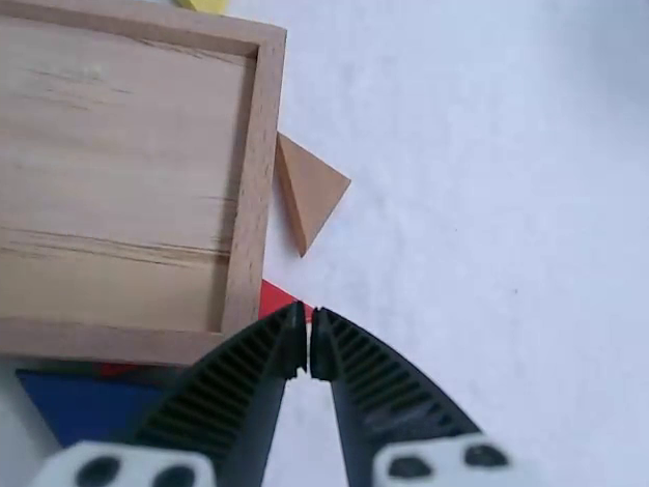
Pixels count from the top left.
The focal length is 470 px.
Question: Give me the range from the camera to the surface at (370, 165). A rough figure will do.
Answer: It's roughly 17 cm from the lens.

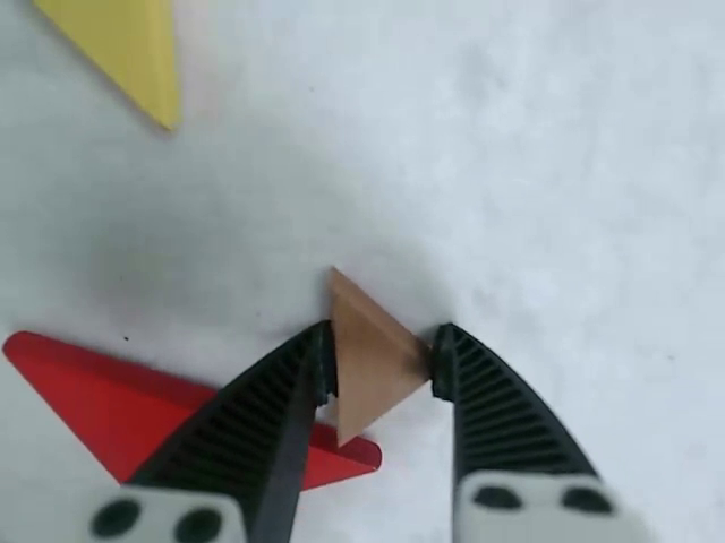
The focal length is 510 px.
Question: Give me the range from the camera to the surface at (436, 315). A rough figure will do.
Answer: It's roughly 11 cm from the lens.

